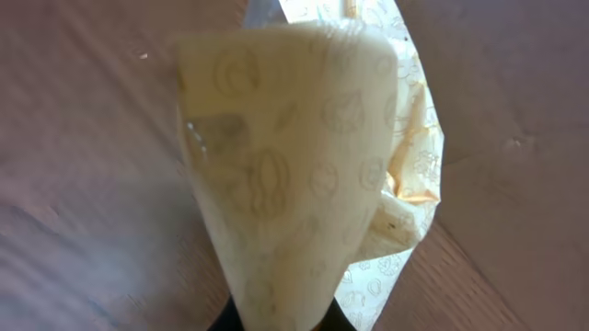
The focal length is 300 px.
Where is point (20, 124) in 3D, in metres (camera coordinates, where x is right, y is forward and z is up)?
(-0.188, 0.205, 0.027)

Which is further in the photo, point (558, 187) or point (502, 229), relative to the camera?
point (502, 229)

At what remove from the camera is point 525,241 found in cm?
27.3

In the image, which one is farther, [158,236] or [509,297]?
[509,297]

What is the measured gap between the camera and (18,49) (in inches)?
8.59

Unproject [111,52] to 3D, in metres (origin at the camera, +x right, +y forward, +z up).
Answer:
(-0.147, 0.242, 0.091)

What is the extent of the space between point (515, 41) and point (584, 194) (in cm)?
12.6

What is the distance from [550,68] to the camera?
0.630 feet

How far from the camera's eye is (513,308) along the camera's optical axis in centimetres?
32.0

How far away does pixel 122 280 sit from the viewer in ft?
0.659

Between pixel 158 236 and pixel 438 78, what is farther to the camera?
pixel 438 78

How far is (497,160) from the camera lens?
24.9cm

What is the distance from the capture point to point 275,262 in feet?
0.213

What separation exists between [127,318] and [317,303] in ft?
0.613

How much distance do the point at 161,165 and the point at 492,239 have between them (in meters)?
0.318

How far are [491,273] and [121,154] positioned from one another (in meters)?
0.379

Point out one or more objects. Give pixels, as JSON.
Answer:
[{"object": "packet", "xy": [294, 183]}]

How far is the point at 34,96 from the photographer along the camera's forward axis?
21.3 centimetres
